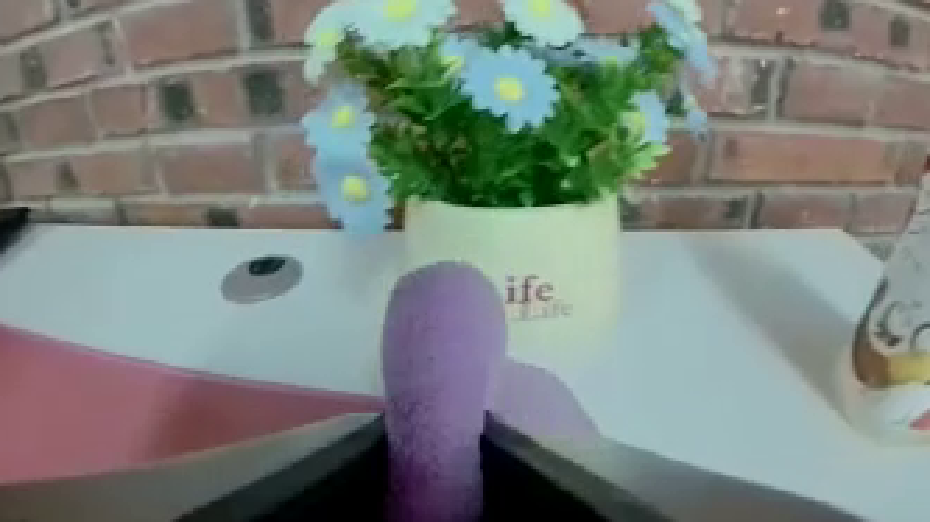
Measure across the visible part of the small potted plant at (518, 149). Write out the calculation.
True span ≈ 15.1 cm
Edges: (306, 128), (654, 164)
Apparent span = sqrt((654 - 306)^2 + (164 - 128)^2) = 350 px
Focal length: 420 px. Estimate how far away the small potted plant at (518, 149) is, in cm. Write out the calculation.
Distance from the camera = focal length * true span / apparent span = 420 * 15.1 / 350 = 18.1 cm
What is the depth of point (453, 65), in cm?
15.1
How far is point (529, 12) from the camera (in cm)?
15.6
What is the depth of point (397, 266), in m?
0.289
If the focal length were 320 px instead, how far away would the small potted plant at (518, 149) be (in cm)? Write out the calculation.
Distance from the camera = focal length * true span / apparent span = 320 * 15.1 / 350 = 13.8 cm
